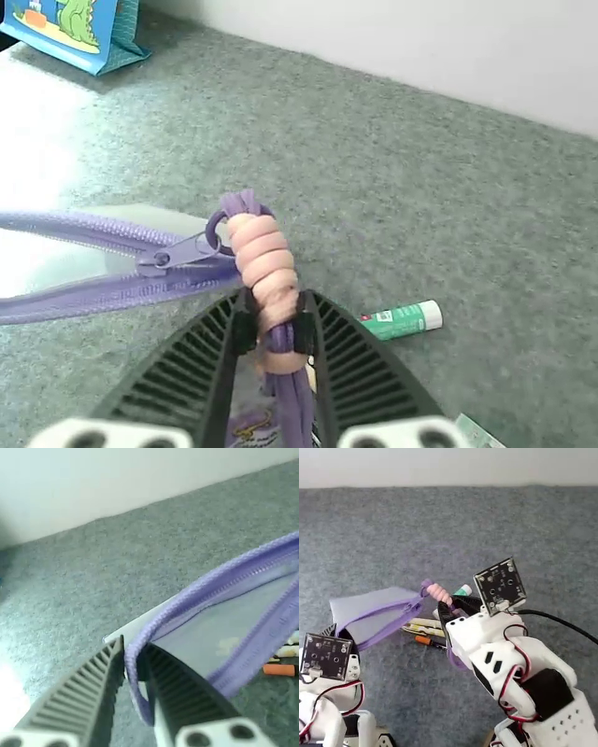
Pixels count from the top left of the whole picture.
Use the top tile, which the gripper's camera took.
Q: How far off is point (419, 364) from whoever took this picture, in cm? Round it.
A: 29cm.
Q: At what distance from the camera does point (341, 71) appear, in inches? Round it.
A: 20in.
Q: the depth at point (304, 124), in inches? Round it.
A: 18in.
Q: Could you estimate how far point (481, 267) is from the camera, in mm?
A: 339mm.
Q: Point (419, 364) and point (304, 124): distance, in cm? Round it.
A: 27cm.
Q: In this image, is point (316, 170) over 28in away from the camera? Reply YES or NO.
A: NO.
